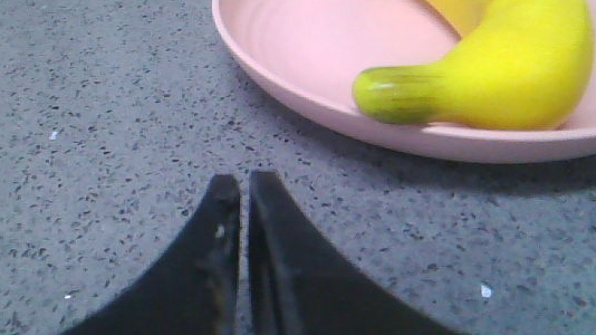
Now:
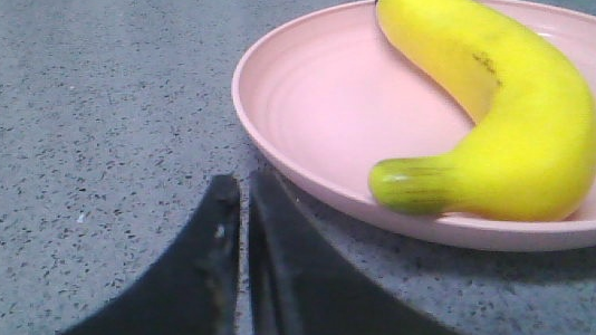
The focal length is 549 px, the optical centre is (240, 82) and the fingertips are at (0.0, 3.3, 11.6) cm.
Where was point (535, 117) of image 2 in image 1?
[529, 26]
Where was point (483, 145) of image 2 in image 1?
[474, 54]
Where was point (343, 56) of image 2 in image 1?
out of view
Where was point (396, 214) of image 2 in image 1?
[380, 124]
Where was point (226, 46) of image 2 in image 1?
out of view
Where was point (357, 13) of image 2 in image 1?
out of view
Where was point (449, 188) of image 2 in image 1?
[436, 96]
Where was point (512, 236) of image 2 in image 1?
[500, 145]
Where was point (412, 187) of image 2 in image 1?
[397, 94]
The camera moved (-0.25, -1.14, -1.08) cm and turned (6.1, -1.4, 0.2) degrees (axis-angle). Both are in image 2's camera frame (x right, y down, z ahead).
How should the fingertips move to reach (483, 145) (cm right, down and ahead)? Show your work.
In image 1: (474, 54)
Lens distortion: small
Without the rotation = (474, 54) rotated by (-6.1, 1.4, -0.2) degrees = (490, 112)
Disparity in y = 112 − 145 = -33 px
Pixels from centre = 112 − 82 = 30 px
Depth = (focal length × move down − pixels from centre × move ahead) / disparity = (549 × (-1.14) − 30 × (-1.08)) / (-33) = (-625.86 − (-32.4)) / (-33) = -593.46 / (-33) = 18.0 cm
Right of the camera = (x − centre x) × depth / focal length = (483 − 240) × 18.0 / 549 = 8.0 cm
Down from the camera = (y − centre y) × depth / focal length = (145 − 82) × 18.0 / 549 = 2.1 cm
Offset = (right, down, depth) − fingertips = (8.0, 2.1, 18.0) − (0.0, 3.3, 11.6) = (8.0, -1.2, 6.4) cm
Between the fingers? no
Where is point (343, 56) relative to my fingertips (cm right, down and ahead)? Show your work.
In image 1: out of view, so can't triangulate
Depth by eye ≈ 32.5 cm
Right of the camera = (x − centre x) × depth / focal length = (343 − 240) × 32.5 / 549 = 6.1 cm
Down from the camera = (y − centre y) × depth / focal length = (56 − 82) × 32.5 / 549 = -1.5 cm
Offset = (right, down, depth) − fingertips = (6.1, -1.5, 32.5) − (0.0, 3.3, 11.6) = (6.1, -4.8, 20.9) cm
Between the fingers? no
